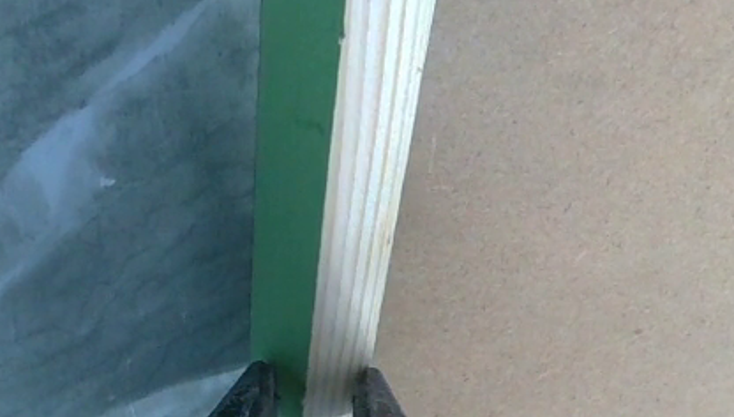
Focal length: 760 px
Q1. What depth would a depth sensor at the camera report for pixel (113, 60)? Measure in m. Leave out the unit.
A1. 0.103

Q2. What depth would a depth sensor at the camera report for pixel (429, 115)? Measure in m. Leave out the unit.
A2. 0.137

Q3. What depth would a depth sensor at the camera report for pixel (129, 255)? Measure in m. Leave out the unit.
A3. 0.121

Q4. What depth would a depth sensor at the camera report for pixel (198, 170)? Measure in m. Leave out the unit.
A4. 0.121

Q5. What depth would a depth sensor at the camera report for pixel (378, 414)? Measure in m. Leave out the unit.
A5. 0.111

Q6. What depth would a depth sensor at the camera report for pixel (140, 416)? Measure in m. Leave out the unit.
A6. 0.142

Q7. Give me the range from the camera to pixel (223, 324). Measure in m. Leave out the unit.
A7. 0.143

